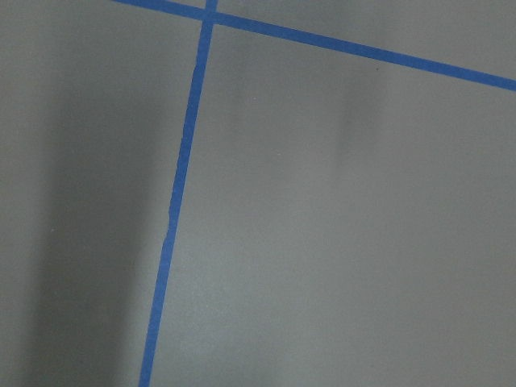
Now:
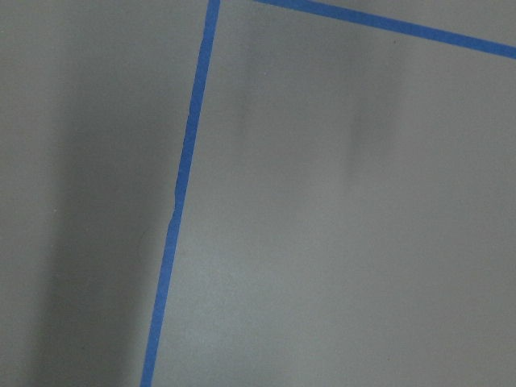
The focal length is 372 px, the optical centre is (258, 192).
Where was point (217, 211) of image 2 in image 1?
[209, 229]
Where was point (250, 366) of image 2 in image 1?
[241, 375]
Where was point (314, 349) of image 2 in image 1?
[302, 358]
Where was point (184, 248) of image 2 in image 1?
[178, 264]
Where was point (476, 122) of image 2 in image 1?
[452, 143]
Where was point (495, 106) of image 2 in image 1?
[470, 129]
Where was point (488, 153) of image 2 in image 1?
[464, 172]
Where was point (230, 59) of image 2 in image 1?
[222, 85]
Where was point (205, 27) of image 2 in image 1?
[198, 54]
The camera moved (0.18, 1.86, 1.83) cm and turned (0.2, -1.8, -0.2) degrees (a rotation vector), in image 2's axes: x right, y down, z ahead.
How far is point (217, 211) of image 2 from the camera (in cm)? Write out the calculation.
Same point in image 1: (209, 229)
Lens distortion: small
Without the rotation = (209, 229) rotated by (-0.2, 1.8, 0.2) degrees = (221, 230)
Disparity in y = 230 − 211 = 19 px
Pixels from centre = 230 − 192 = 38 px
Depth = (focal length × move down − pixels from centre × move ahead) / disparity = (372 × 1.86 − 38 × 1.83) / 19 = (691.92 − 69.54) / 19 = 622.38 / 19 = 32.8 cm
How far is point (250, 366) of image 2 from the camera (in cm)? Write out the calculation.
Same point in image 1: (241, 375)
Lens distortion: small
Without the rotation = (241, 375) rotated by (-0.2, 1.8, 0.2) degrees = (252, 376)
Disparity in y = 376 − 366 = 10 px
Pixels from centre = 376 − 192 = 184 px
Depth = (focal length × move down − pixels from centre × move ahead) / disparity = (372 × 1.86 − 184 × 1.83) / 10 = (691.92 − 336.72) / 10 = 355.2 / 10 = 35.5 cm
